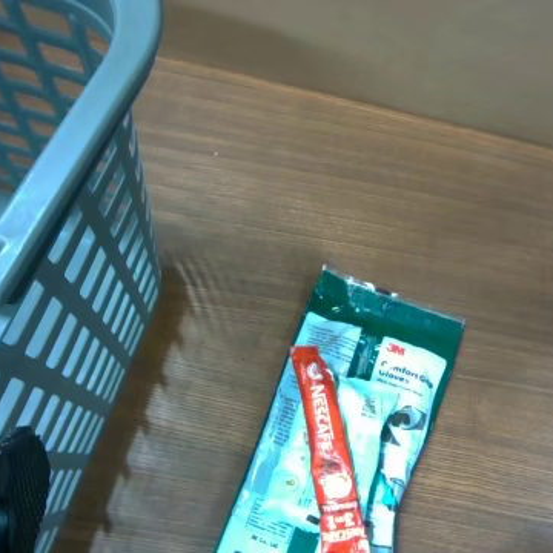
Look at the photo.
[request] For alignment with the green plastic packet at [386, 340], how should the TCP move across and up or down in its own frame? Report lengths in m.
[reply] 0.05 right / 0.17 down
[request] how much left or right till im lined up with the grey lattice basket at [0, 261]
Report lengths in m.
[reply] 0.10 left
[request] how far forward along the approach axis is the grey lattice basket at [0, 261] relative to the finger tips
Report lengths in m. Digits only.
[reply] 0.07
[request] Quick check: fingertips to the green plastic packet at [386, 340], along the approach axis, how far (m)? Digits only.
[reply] 0.29
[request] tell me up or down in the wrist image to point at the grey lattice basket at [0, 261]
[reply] up
